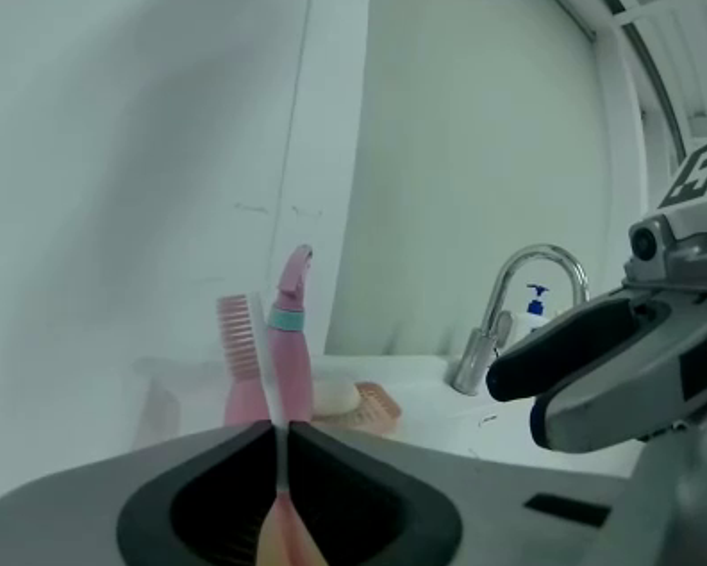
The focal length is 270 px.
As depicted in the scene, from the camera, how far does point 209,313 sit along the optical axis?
0.304 metres

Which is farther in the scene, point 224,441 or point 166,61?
point 166,61

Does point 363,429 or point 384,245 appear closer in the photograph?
point 363,429

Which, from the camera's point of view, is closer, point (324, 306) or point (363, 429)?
point (363, 429)

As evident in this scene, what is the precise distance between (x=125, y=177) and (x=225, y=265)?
168mm

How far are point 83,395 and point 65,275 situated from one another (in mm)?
172

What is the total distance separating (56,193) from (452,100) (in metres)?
0.823

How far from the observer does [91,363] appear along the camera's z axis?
0.238 metres

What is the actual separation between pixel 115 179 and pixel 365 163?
443 millimetres

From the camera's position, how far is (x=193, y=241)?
28.4 cm

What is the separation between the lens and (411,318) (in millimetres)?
638

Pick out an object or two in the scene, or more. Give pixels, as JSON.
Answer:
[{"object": "pink toothbrush", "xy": [295, 559]}]

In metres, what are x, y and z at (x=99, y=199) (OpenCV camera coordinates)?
(-0.295, -0.107, 0.223)

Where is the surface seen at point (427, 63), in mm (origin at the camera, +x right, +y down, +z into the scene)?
(210, -534, 578)

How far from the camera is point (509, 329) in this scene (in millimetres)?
510

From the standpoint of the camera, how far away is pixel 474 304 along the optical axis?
73.4 cm

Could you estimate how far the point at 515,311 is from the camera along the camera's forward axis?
539 millimetres

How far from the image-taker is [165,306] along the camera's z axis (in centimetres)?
27.7
